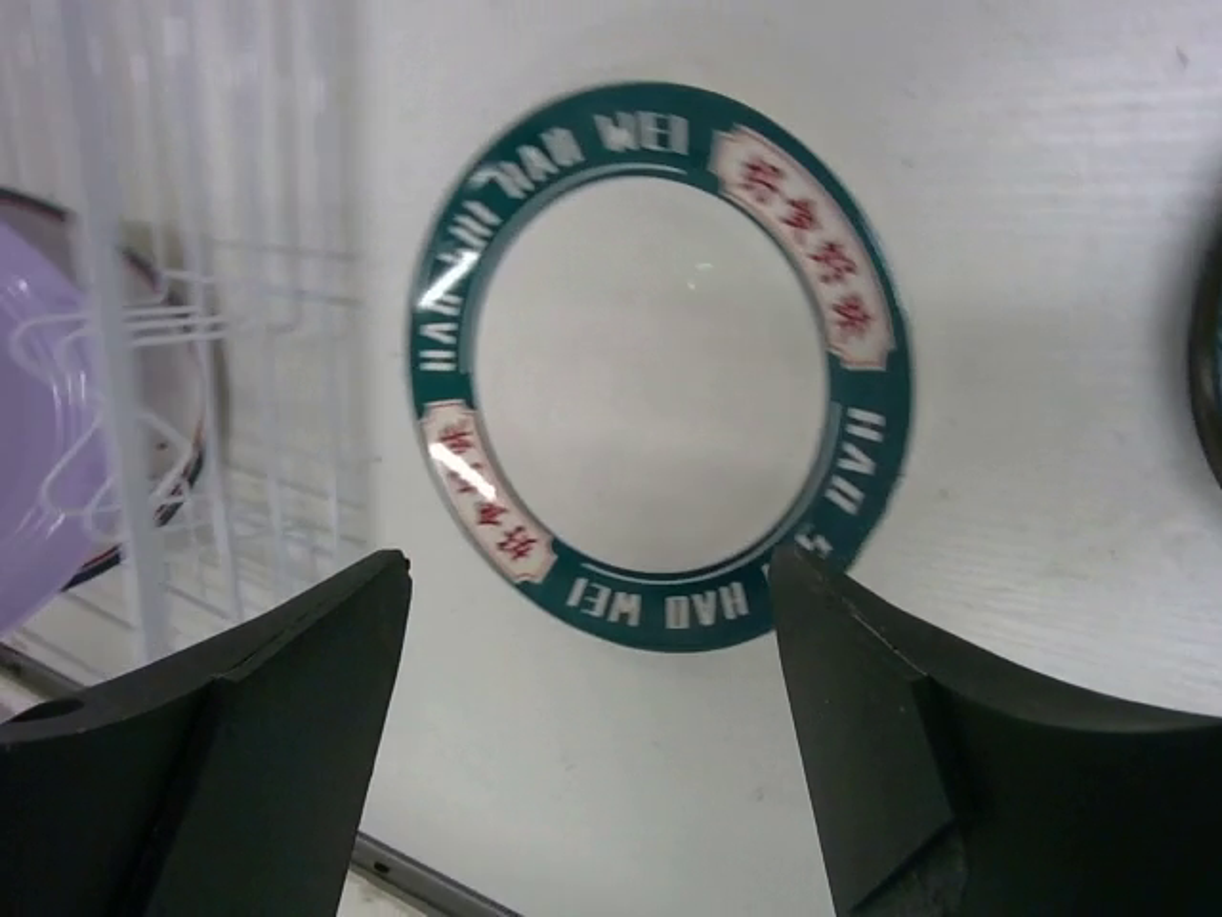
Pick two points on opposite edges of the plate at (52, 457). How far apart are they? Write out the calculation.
Actual size ≈ 12.9 cm
Edge pixels: (53, 266), (53, 595)
Apparent size = 595 - 266 = 329 px
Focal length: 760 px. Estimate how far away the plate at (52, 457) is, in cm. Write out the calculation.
Depth = focal length * actual size / apparent size = 760 * 12.9 / 329 = 29.8 cm
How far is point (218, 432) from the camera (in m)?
0.381
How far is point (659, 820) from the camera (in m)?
0.299
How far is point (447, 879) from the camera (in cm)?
38.2
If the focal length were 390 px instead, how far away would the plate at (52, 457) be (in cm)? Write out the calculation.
Depth = focal length * actual size / apparent size = 390 * 12.9 / 329 = 15.3 cm
